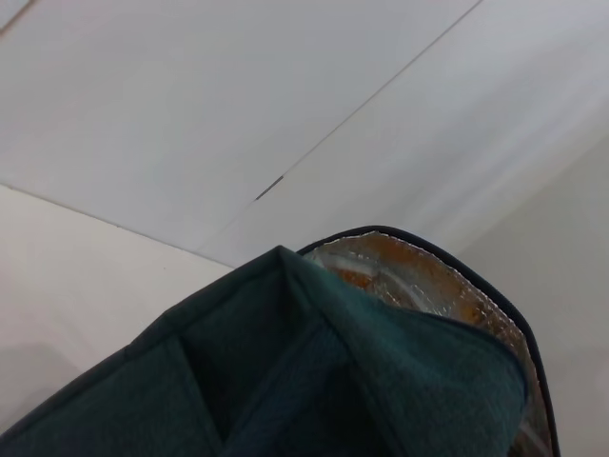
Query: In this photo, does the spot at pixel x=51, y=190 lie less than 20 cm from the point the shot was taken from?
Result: nope
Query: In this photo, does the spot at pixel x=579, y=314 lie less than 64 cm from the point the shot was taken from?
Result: nope
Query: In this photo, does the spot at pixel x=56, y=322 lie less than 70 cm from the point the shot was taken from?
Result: yep
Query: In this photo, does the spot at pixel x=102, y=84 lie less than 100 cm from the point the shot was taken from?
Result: yep
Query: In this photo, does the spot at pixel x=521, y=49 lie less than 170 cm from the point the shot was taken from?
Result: yep
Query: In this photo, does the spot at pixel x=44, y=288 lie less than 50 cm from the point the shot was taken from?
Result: yep
